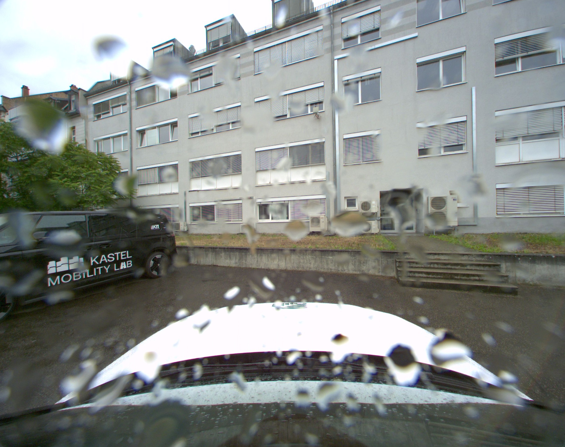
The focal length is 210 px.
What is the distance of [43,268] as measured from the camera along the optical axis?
389 cm

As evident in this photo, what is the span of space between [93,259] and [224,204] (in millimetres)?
9430

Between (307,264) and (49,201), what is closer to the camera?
(307,264)

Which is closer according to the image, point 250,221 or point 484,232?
point 484,232

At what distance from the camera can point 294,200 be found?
12217 millimetres

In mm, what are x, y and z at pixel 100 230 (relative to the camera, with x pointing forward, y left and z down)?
(4661, 4098, 183)

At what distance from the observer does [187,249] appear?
7.87 metres

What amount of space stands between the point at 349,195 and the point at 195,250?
782 centimetres

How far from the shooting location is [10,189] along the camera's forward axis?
12.8 meters

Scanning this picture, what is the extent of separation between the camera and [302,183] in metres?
12.0

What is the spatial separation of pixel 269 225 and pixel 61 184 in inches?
445

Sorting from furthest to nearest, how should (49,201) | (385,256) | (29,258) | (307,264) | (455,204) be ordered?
1. (49,201)
2. (455,204)
3. (307,264)
4. (385,256)
5. (29,258)

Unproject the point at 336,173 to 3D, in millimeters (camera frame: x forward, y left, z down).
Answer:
(11327, -2680, -2576)

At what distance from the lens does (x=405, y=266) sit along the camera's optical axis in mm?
5194

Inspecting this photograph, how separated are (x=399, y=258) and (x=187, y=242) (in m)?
8.03

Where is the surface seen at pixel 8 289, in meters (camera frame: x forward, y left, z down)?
(3.60, 4.74, 1.13)

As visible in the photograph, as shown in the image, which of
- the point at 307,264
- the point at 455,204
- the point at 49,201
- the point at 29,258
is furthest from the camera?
the point at 49,201

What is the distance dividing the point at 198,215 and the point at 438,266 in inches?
539

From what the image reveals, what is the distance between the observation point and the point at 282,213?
1282 cm

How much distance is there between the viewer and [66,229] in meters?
4.20

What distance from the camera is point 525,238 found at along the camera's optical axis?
22.0 feet

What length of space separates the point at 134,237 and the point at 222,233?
27.3 ft

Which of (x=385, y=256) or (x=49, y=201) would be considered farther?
(x=49, y=201)
